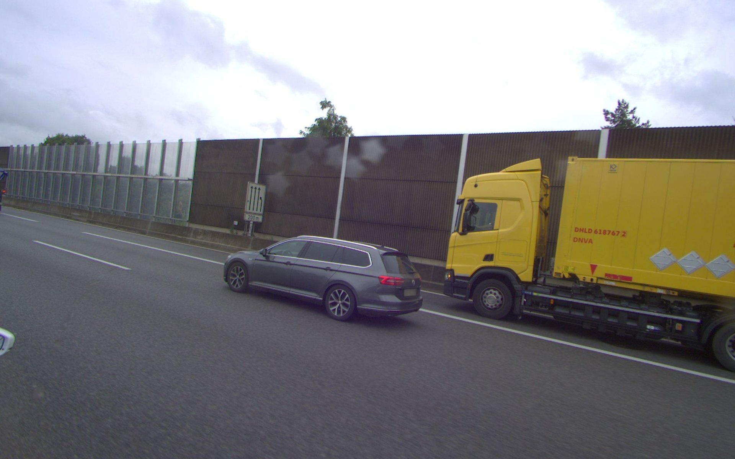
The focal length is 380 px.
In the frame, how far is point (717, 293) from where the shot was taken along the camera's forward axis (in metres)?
7.41

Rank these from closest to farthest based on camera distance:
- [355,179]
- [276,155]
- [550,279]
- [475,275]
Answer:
[550,279], [475,275], [355,179], [276,155]

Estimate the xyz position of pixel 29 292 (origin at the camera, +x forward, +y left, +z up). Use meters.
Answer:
(5.91, 5.32, -0.79)

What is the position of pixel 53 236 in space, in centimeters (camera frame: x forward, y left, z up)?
(1471, 1229, 11)

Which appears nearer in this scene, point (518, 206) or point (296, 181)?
point (518, 206)

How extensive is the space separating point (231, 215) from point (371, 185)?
9764 millimetres

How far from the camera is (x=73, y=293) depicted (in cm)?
613

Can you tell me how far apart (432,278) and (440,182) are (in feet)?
34.5

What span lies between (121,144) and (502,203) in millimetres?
31612

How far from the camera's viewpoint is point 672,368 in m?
6.88

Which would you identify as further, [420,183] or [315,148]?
[315,148]

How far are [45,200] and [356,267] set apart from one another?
44.3 meters

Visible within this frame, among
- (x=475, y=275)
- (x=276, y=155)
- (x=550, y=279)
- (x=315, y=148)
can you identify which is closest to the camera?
(x=550, y=279)

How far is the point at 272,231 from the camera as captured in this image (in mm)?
20943

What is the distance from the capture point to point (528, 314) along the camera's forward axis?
9.10 meters

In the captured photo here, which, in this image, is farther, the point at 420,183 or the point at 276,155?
the point at 276,155

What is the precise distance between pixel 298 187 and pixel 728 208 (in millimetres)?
16896

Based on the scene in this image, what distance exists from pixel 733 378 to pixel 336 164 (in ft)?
52.3

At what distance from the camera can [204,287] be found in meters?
8.41

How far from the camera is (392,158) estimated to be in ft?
57.2

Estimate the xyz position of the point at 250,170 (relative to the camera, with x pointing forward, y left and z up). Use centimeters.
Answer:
(2212, 692, 391)

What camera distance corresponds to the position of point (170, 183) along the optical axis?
26.7 m

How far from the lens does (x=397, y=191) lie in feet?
56.4
